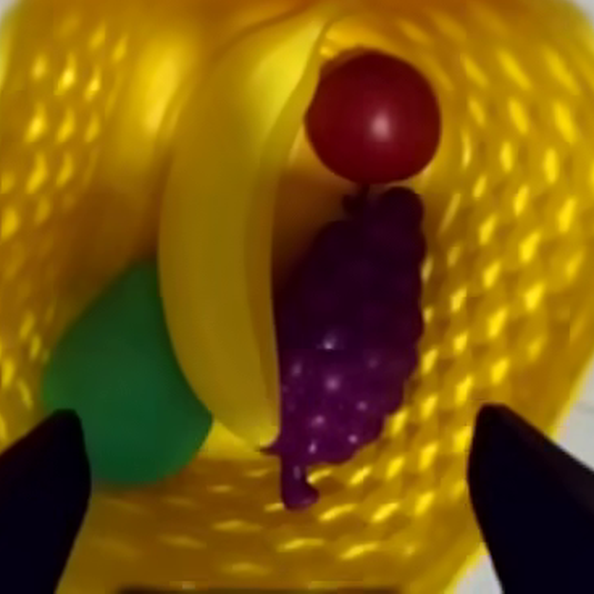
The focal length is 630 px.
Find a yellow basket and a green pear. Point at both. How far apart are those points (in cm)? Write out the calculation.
Yellow basket: at (552, 230), depth ≈ 20.1 cm
Green pear: at (117, 383), depth ≈ 19.9 cm
Difference across the image ≈ 15.4 cm
Depth difference = 20.1 - 19.9 = 0.2 cm
Distance = sqrt(difference across the image^2 + depth difference^2) = sqrt(15.4^2 + 0.2^2) = 15.4 cm
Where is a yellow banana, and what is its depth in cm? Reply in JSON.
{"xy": [218, 252], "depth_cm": 17.4}
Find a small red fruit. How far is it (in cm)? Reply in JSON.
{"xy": [373, 118], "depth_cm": 19.8}
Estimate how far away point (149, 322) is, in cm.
20.7
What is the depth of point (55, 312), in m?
0.213
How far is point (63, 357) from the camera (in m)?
0.205
